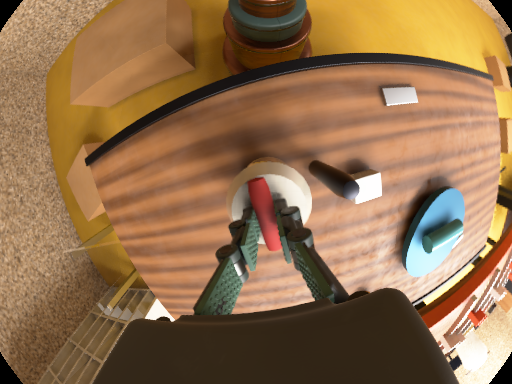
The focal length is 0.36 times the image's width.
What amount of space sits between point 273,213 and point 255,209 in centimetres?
1.7

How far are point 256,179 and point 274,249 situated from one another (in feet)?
0.242

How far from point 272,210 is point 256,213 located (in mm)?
15

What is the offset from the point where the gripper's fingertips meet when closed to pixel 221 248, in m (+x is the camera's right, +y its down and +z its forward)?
(-0.033, 0.010, -0.052)

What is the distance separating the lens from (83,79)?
617 mm

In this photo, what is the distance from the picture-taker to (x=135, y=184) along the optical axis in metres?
0.327

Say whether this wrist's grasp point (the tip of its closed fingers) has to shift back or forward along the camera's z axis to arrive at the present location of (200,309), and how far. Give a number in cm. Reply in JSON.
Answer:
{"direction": "back", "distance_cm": 10.0}

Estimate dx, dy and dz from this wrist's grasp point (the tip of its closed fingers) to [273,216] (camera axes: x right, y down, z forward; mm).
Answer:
(6, -4, 2)

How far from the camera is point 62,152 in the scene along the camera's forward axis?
1.196m

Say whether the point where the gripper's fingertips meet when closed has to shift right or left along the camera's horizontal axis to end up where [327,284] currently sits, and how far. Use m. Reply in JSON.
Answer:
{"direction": "right", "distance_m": 0.019}

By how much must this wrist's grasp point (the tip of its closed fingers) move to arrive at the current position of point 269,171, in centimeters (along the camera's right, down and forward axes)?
(0.3, -4.8, 1.2)

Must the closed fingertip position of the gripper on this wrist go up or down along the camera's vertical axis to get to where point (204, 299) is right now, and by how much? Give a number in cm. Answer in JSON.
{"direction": "down", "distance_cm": 2.4}

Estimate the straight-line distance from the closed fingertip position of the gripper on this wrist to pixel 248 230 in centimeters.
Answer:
3.7

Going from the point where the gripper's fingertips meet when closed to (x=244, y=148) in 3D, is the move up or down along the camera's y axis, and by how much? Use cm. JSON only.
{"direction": "up", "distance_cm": 10.0}

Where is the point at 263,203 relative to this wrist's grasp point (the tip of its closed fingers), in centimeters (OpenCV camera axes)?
(-0.3, -1.7, -0.4)

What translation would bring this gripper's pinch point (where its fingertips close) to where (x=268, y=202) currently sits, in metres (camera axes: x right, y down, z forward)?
(0.001, -0.018, -0.002)

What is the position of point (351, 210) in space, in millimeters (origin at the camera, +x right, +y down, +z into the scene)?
(185, 36, 318)

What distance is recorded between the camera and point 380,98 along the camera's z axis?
253 millimetres

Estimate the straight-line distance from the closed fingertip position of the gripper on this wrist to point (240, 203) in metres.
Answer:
0.036

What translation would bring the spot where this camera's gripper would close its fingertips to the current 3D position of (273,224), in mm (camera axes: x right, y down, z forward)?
(6, 3, 3)
